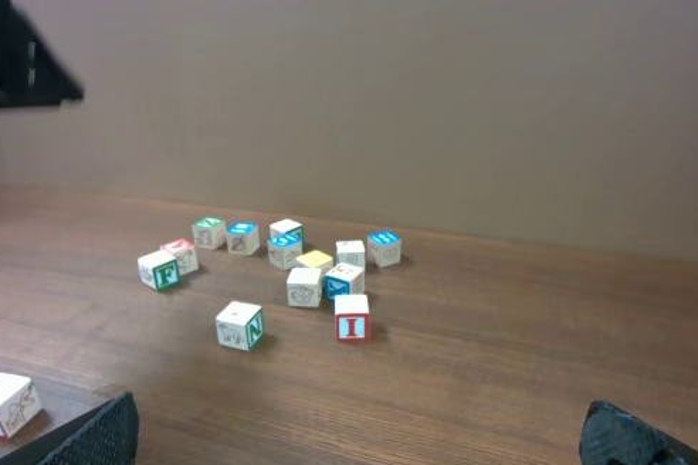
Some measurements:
Query: Along the approach direction, how far must the gripper still advance to reach the pale apple-marked cube located at <158, 264>?
[A] 19 centimeters [B] 37 centimeters [C] 9 centimeters
Result: B
Query: What distance along the pointing axis separates the jaws from the red-faced cube located at <351, 312>?
[A] 27 centimeters [B] 108 centimeters [C] 14 centimeters [D] 54 centimeters
Result: A
Query: In this wrist-cam shot, is the pale apple-marked cube located at <158, 264> on the left or the right side of the fingers?
[A] right [B] left
Result: B
Query: what's the side-to-side gap from the fingers to the red-faced cube located at <351, 312>
Answer in cm. No need to be exact.
Result: left by 1 centimeter
